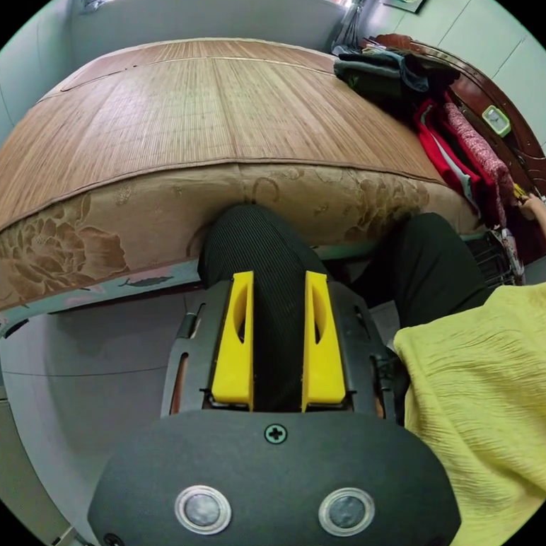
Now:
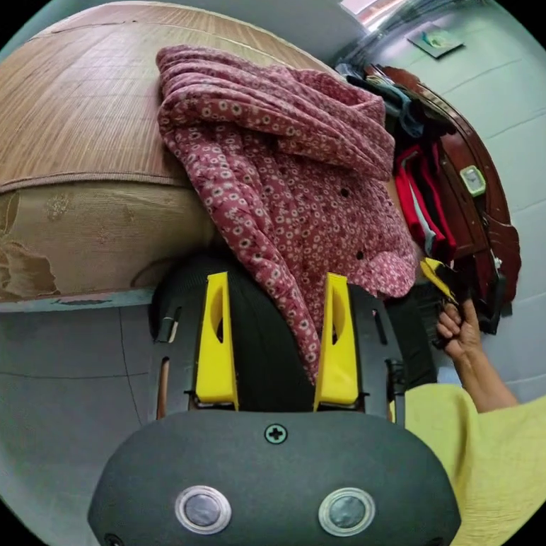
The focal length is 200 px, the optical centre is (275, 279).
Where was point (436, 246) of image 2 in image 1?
[475, 188]
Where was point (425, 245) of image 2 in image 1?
[464, 190]
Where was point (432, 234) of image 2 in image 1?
[467, 177]
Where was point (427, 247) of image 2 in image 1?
[466, 191]
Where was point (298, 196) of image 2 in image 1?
moved
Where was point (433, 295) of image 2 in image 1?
[490, 248]
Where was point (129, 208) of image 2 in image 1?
[178, 186]
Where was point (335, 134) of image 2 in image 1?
moved
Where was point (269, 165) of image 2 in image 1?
moved
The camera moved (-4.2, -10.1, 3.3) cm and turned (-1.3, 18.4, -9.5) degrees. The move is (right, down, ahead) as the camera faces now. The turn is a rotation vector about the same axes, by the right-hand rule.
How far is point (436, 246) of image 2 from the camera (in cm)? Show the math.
In image 1: (475, 188)
Lens distortion: too large to triangulate
Depth by eye ≈ 64.9 cm
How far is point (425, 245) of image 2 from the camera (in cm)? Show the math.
In image 1: (464, 190)
Lens distortion: too large to triangulate
Depth by eye ≈ 67.5 cm
